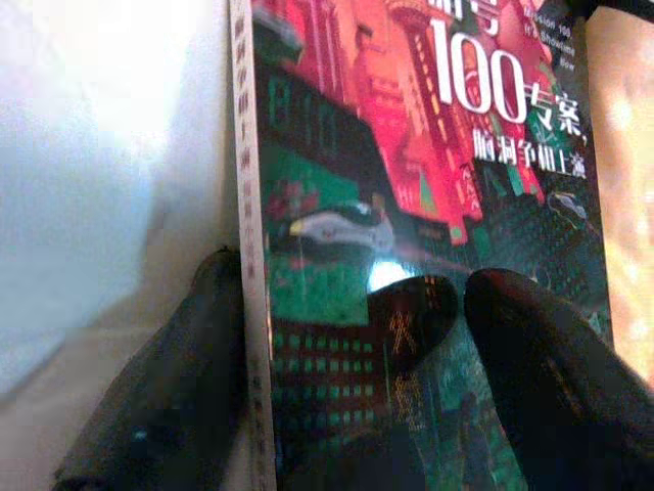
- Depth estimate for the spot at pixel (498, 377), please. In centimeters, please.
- I'd estimate 8.7 cm.
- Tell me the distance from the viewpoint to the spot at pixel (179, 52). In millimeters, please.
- It's about 89 mm away.
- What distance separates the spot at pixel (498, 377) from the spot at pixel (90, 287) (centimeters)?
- Looks like 8.3 cm.
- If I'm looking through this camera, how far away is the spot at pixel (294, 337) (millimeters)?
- The depth is 78 mm.
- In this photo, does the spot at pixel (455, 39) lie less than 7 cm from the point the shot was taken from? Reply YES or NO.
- NO
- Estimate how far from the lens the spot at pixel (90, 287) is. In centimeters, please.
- Roughly 7.8 cm.
